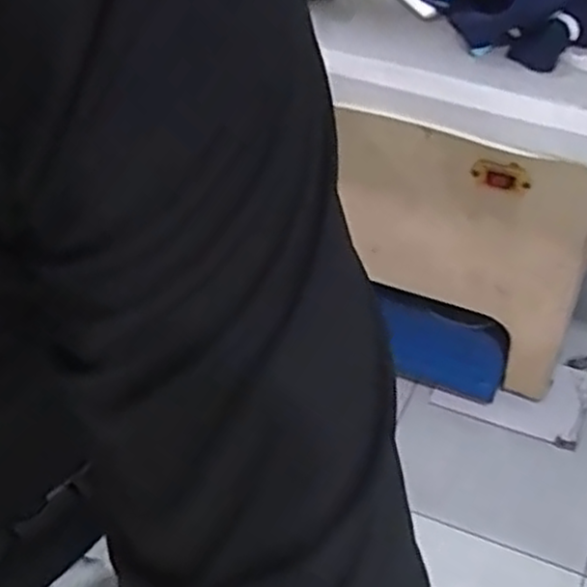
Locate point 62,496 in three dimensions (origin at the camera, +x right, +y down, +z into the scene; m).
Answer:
(-0.117, 0.105, 0.406)

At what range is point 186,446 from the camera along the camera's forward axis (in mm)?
193

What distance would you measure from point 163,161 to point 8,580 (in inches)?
12.67

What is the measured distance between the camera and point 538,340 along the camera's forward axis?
1.31 metres

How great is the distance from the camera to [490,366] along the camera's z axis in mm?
1405

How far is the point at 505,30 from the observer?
0.87 m

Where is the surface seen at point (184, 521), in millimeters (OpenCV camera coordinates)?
(-27, 59, 198)

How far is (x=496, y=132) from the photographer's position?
2.692 ft

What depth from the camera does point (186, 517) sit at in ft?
0.65

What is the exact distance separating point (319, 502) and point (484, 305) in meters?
1.18

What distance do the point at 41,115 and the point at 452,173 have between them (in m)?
1.03

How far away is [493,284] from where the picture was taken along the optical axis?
126.7 cm

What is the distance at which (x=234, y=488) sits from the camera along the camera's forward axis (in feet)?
0.63

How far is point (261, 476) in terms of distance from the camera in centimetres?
18.9

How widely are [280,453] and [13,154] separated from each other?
0.09 metres

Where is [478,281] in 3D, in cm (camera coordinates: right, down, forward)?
(32.1, -2.1, 128.1)

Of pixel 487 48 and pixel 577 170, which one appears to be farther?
pixel 577 170

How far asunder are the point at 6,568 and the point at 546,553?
1.10 m

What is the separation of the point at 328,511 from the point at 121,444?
5.6 cm
